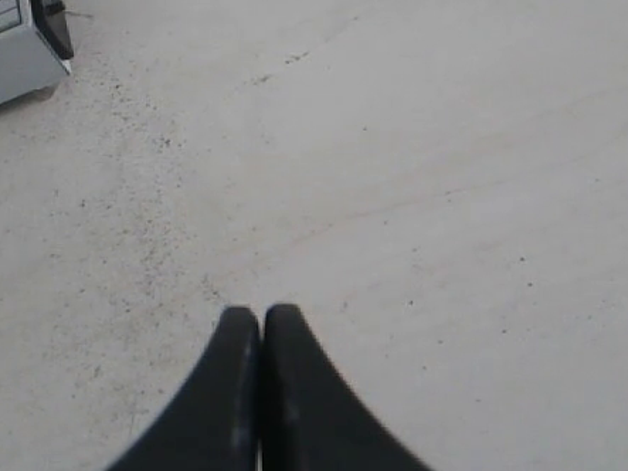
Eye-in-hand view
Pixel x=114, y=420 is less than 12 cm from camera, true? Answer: No.
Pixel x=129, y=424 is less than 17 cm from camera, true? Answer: No.
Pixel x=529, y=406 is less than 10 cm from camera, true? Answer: No.
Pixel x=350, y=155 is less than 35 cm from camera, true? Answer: Yes.
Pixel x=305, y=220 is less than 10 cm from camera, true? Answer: No.
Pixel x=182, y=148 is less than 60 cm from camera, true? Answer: Yes.
